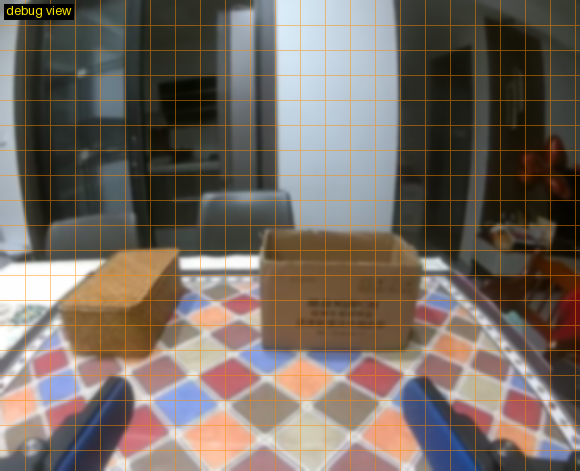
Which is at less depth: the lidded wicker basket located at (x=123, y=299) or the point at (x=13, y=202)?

the lidded wicker basket located at (x=123, y=299)

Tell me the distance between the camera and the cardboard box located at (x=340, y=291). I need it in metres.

0.45 meters

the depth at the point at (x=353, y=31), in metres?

1.36 meters

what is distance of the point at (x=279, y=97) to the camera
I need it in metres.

1.46 meters

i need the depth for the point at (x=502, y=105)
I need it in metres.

2.12 meters

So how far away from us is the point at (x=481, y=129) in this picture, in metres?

2.35 meters

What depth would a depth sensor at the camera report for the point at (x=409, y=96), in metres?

3.47 meters

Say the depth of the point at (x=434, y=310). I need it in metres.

0.61 meters

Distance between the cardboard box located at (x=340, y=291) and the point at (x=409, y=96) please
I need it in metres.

3.75 meters

